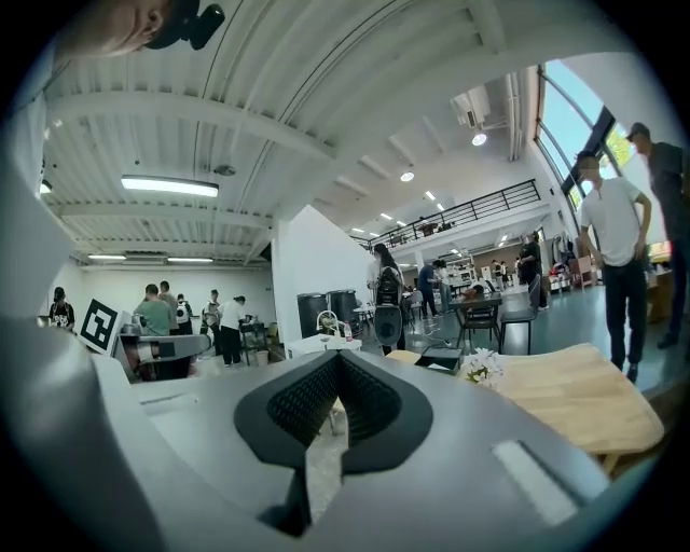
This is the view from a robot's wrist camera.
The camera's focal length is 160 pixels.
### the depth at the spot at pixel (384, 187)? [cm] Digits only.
703.6

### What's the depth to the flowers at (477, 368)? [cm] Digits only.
49.0

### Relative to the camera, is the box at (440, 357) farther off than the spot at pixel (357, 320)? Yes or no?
no

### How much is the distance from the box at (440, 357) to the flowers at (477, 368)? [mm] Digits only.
360

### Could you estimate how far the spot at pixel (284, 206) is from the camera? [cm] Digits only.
243.0

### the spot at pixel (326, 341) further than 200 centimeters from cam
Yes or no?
no

